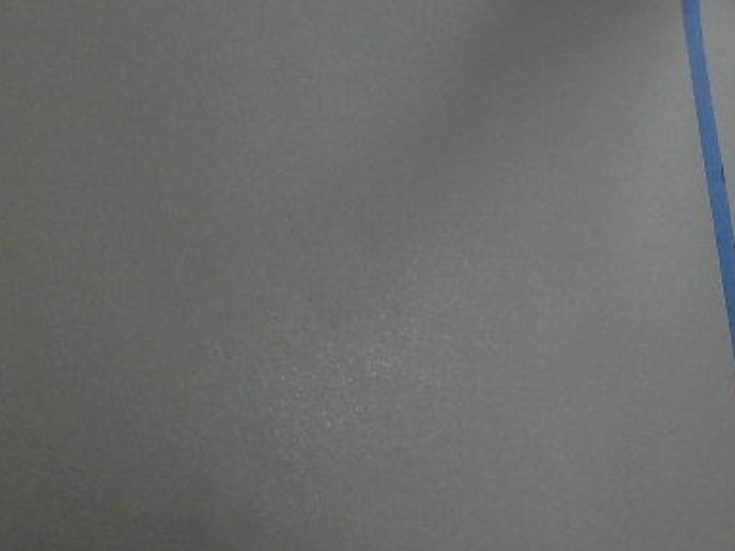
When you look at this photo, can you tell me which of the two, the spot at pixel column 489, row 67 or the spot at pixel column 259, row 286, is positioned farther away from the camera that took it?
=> the spot at pixel column 489, row 67
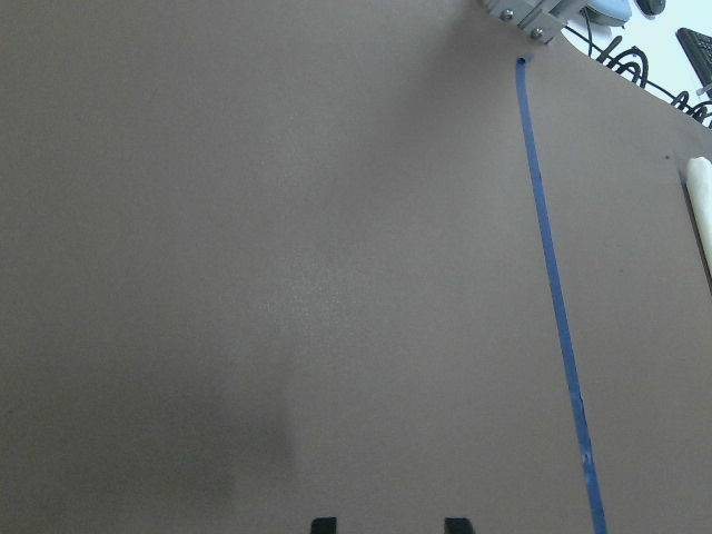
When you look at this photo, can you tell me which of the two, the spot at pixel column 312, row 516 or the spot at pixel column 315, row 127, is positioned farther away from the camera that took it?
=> the spot at pixel column 315, row 127
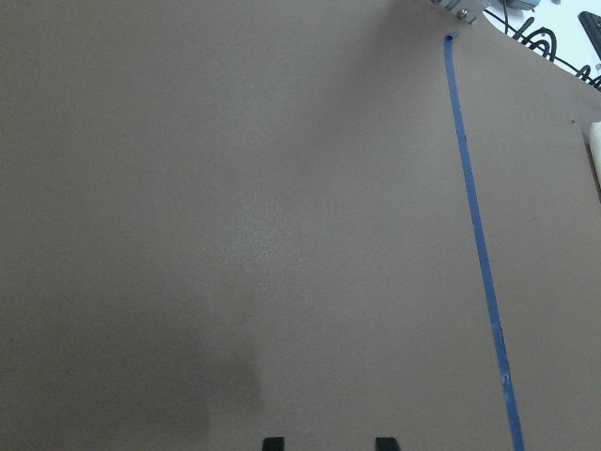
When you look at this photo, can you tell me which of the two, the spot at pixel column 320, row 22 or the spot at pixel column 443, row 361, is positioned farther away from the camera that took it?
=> the spot at pixel column 320, row 22
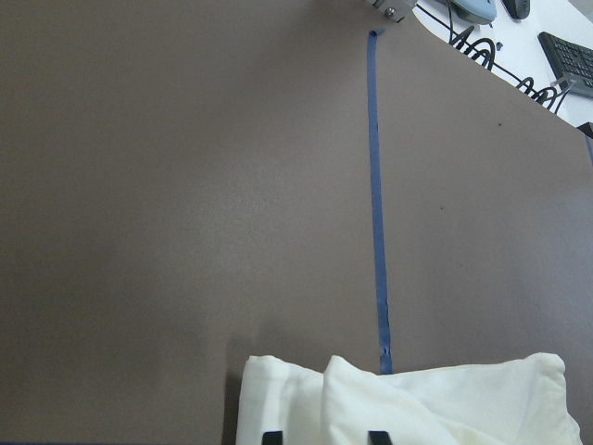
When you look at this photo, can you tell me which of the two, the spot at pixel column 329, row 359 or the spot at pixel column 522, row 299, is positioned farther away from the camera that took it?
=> the spot at pixel column 522, row 299
